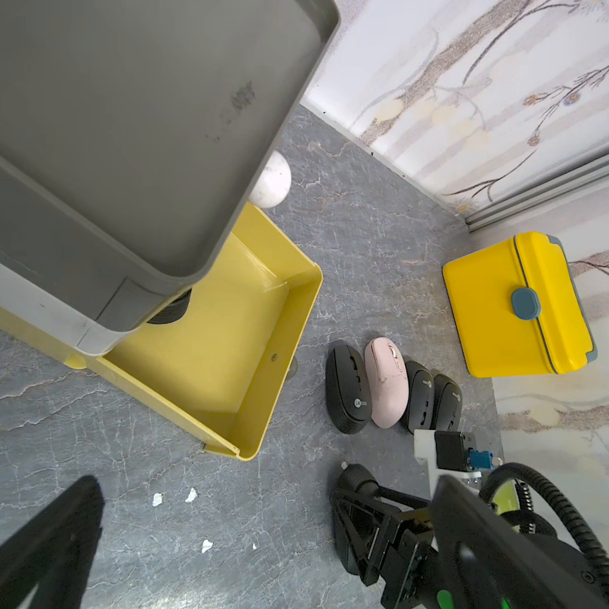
The image puts the pink mouse located at (x=382, y=356) at a depth of 446 millimeters.
The lateral move that lines the hand up with the pink mouse located at (x=382, y=356) is 157 millimeters right.
